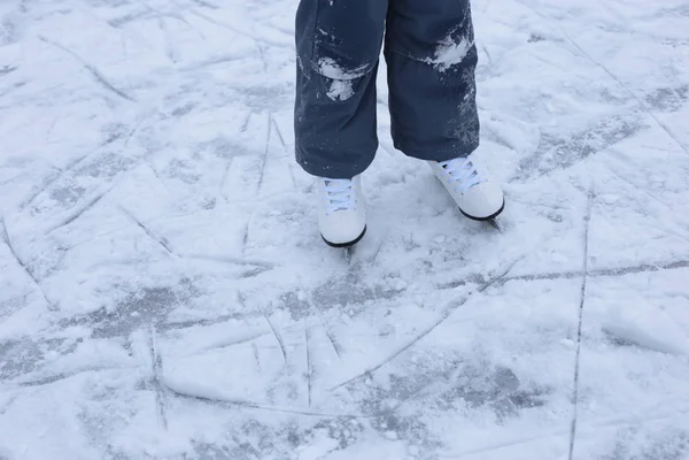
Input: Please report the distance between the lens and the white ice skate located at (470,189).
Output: Approximately 185 cm.
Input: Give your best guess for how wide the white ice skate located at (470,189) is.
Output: Best guess: 7 cm.
